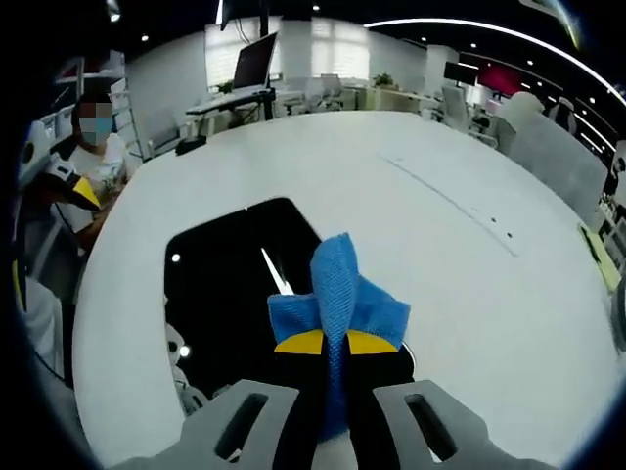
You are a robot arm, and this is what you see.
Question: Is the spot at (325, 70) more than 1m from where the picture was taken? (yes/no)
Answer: Yes.

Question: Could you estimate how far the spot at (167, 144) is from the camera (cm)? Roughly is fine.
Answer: 187cm.

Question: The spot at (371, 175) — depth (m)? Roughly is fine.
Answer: 0.29m.

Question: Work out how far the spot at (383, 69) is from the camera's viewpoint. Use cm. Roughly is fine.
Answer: 379cm.

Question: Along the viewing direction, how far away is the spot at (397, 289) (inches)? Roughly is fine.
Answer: 6in.

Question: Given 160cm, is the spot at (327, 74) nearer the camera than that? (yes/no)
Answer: No.

